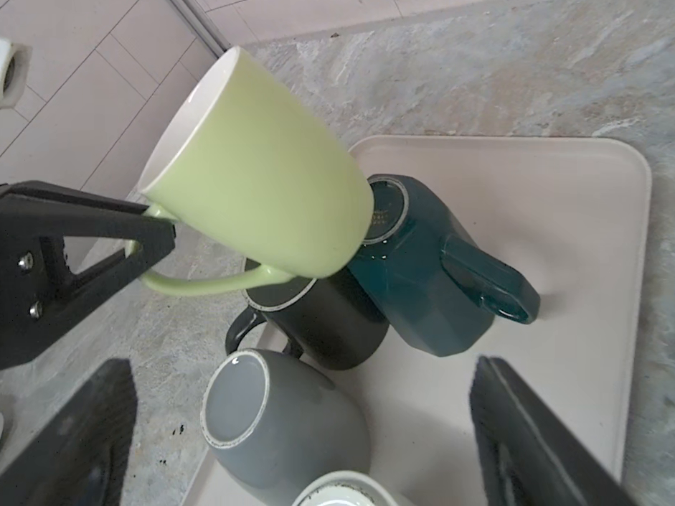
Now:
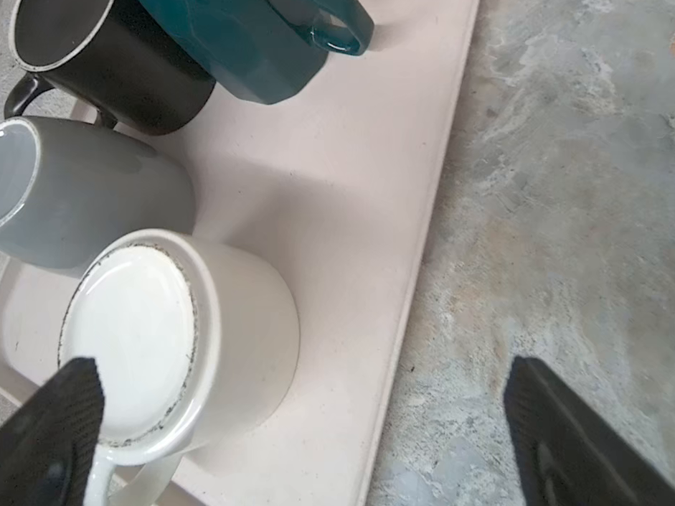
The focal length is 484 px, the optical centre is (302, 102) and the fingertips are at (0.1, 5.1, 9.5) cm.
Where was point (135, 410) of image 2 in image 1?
out of view
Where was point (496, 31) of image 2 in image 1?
[662, 317]
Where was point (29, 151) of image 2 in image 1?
[259, 381]
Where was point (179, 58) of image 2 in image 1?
[363, 306]
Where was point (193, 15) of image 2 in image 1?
[389, 281]
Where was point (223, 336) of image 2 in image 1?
out of view
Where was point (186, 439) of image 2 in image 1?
out of view
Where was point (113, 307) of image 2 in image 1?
out of view
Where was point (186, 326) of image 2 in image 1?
out of view
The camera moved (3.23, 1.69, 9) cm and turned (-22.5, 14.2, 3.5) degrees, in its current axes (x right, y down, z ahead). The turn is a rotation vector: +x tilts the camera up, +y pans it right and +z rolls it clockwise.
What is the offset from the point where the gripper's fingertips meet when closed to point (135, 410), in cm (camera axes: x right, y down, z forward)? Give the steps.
Same point in image 1: out of view, so can't triangulate
Depth by eye ≈ 18.5 cm
Right of the camera ≈ -6.4 cm
Down from the camera ≈ 10.9 cm
Offset = (right, down, depth) − fingertips = (-6.4, 10.9, 18.5) − (0.1, 5.1, 9.5) = (-6.5, 5.8, 9.0) cm
If I closed now, would that point be between the fingertips? no
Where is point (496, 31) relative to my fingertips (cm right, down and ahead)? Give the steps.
Same point in image 1: (662, 317)
Lens distortion: small, but non-square pixels can throw off triangulation
Depth by eye ≈ 27.0 cm
Right of the camera ≈ 10.8 cm
Down from the camera ≈ -3.7 cm
Offset = (right, down, depth) − fingertips = (10.8, -3.7, 27.0) − (0.1, 5.1, 9.5) = (10.7, -8.8, 17.5) cm
If I closed now, would that point be between the fingertips? no
